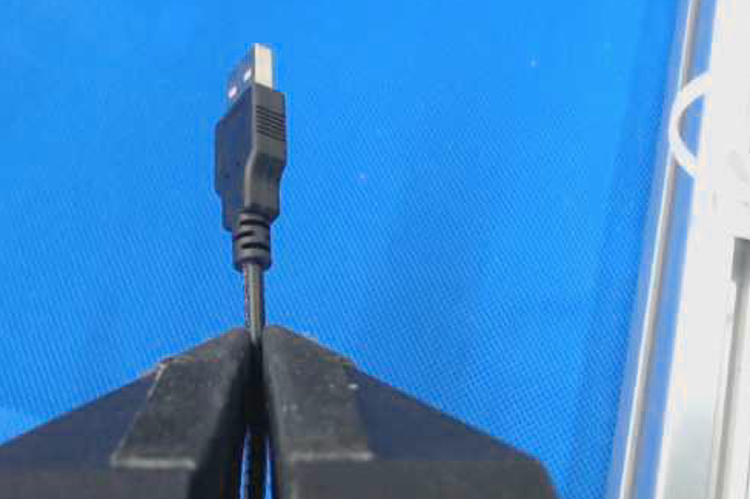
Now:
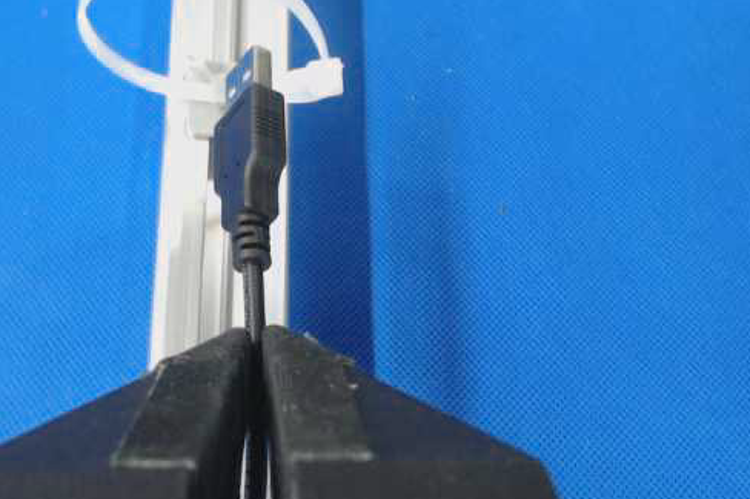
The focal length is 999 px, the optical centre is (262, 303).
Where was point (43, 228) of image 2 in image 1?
[532, 252]
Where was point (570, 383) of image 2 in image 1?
out of view
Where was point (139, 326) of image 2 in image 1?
[624, 379]
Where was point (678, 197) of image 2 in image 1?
out of view
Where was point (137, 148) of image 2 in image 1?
[635, 192]
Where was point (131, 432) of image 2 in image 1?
on the gripper
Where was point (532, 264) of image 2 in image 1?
out of view
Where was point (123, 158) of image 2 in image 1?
[620, 200]
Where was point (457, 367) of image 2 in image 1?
out of view
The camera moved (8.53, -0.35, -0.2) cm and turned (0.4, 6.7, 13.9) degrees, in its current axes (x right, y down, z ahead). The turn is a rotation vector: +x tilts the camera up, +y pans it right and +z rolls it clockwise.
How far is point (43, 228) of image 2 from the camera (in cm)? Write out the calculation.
Match in image 1: (532, 252)
Lens distortion: small
With the camera's turn undone = (532, 252) rotated by (-0.4, -6.7, -13.9) degrees = (392, 212)
Shift in x = 392 - 43 = 349 px
Pixels from centre = 392 - 262 = 130 px
Depth = (focal length * move right - pixels from centre * move ahead) / shift = (999 * 8.53 - 130 * (-0.2)) / 349 = (8521.47 - (-26)) / 349 = 8547.47 / 349 = 24.5 cm
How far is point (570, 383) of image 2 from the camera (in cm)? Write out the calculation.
Match in image 1: out of view, so can't triangulate
Depth by eye: about 22.8 cm
